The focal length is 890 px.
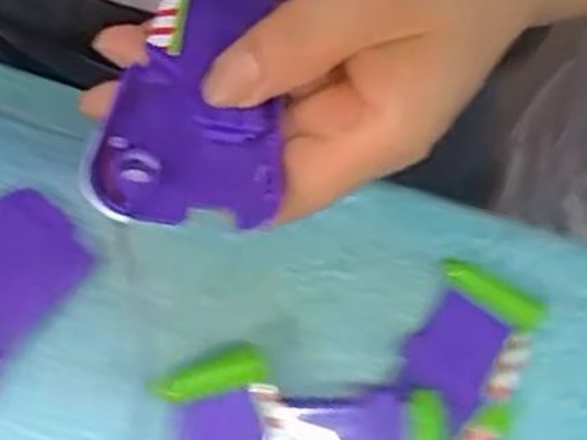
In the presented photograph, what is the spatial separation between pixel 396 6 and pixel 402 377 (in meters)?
0.140

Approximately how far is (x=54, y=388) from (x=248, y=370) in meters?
0.068

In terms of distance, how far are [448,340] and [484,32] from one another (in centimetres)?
12.0

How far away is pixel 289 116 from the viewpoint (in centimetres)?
26.1

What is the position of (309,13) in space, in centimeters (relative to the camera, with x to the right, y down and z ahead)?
(0.4, -5.7, 24.5)

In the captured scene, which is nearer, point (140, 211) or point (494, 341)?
point (140, 211)

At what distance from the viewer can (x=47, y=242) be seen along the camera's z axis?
321 mm

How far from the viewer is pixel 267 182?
9.71 inches

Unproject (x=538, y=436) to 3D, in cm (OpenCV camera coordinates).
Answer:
(8.4, 7.5, 33.4)

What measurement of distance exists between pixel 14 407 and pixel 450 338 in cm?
15.6

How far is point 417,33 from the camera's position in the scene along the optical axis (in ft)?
0.818

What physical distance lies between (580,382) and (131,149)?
19.3 cm

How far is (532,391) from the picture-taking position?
0.335 metres

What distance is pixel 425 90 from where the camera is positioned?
250 mm

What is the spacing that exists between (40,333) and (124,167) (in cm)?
10.0

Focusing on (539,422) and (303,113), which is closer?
(303,113)

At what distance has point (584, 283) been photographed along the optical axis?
13.87 inches

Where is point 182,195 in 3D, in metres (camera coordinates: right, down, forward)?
(-0.030, -0.006, 0.237)

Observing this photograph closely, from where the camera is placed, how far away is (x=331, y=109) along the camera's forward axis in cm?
25.5

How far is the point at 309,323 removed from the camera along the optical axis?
0.329 meters

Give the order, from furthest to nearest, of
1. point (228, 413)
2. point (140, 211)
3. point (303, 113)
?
1. point (228, 413)
2. point (303, 113)
3. point (140, 211)

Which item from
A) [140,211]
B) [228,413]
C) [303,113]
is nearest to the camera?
[140,211]

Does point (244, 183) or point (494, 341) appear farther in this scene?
point (494, 341)
